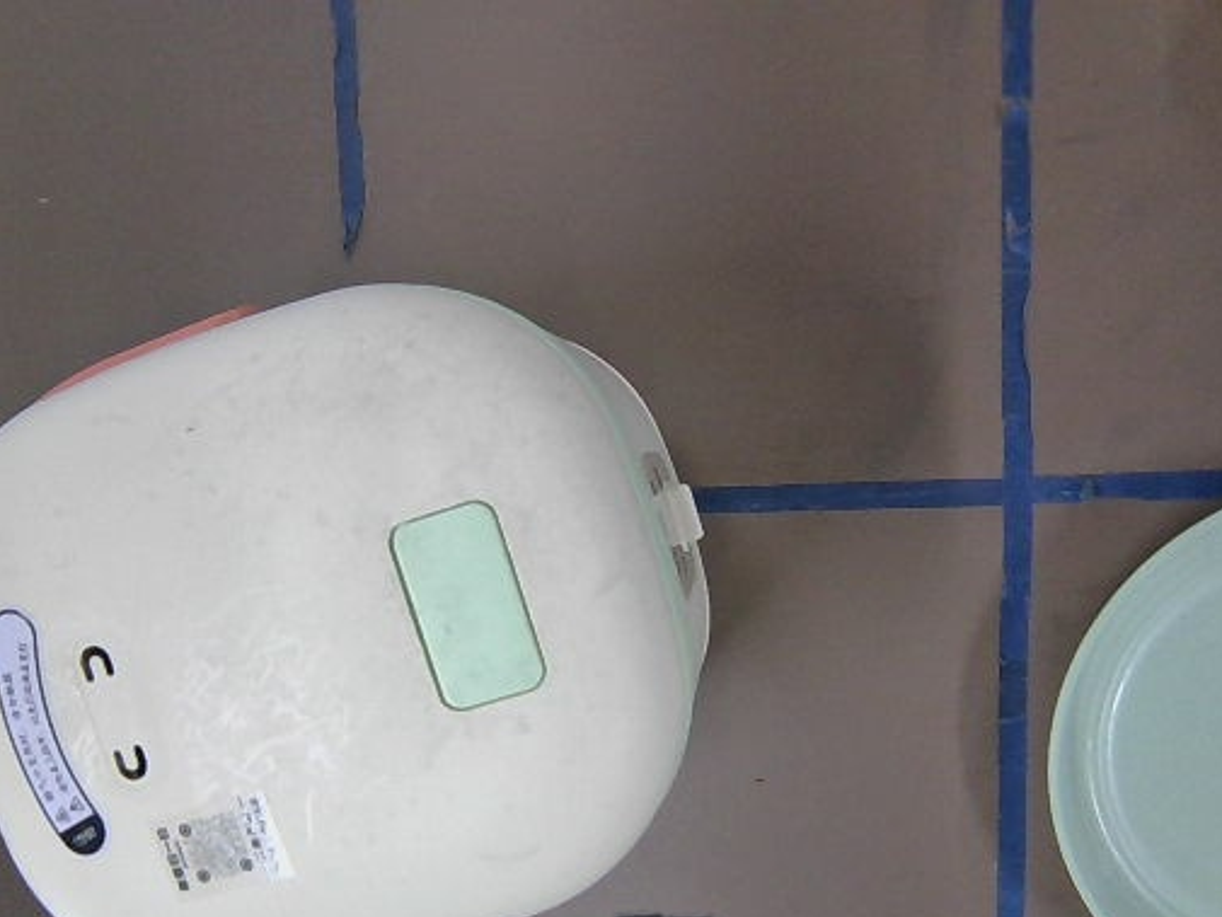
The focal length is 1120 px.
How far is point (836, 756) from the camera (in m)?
0.43
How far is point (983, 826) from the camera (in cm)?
42.3
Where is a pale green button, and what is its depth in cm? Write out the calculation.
Position in the image: (448, 555)
Opposite edges: (437, 514), (498, 697)
Size in pixels = sqrt((498 - 437)^2 + (697 - 514)^2) = 193 px
Actual size ≈ 4.4 cm
Distance from the camera = focal length * actual size / size in pixels = 1120 * 4.4 / 193 = 25.5 cm
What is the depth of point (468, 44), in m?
0.42
